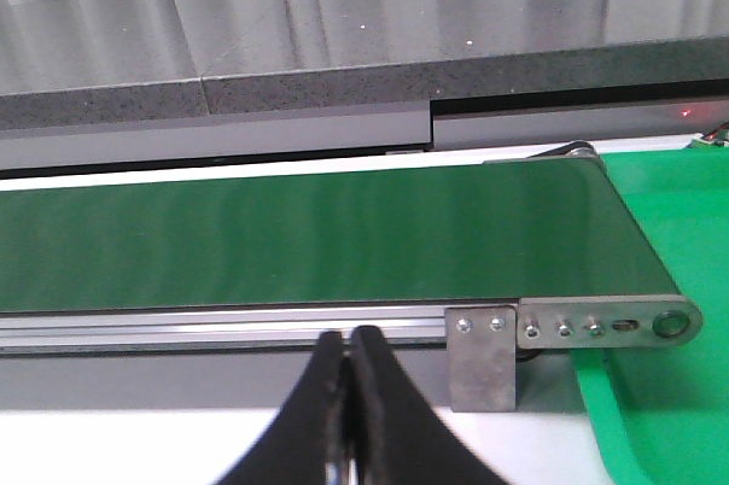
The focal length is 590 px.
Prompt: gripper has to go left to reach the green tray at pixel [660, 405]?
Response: Nope

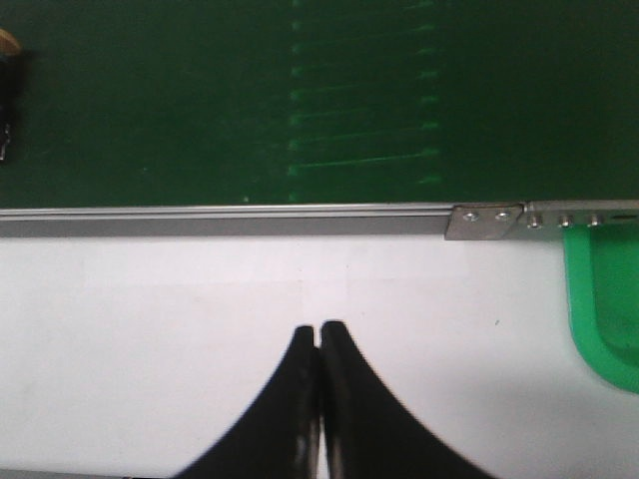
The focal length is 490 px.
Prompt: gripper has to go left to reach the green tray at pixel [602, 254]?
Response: Nope

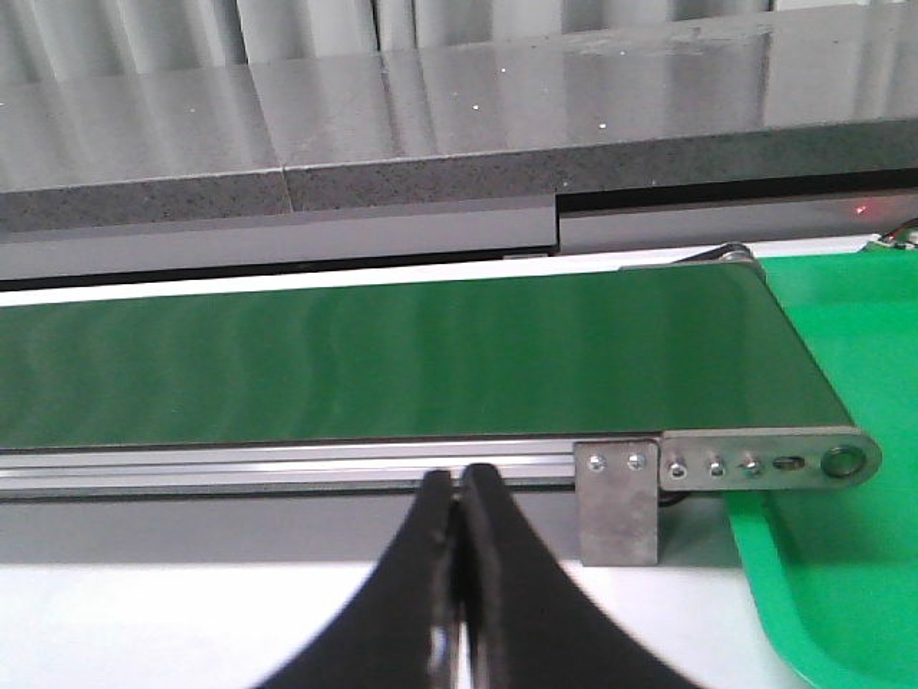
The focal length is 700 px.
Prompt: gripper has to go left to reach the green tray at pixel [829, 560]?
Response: Nope

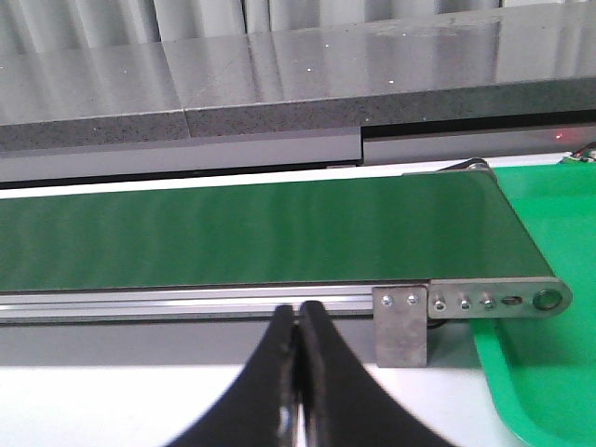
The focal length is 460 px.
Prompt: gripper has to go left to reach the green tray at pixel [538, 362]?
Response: Nope

